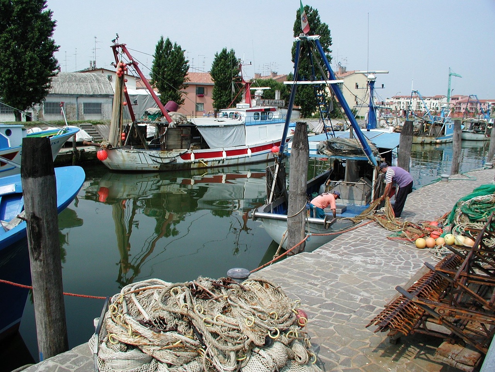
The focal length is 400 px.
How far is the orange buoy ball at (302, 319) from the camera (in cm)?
379.9
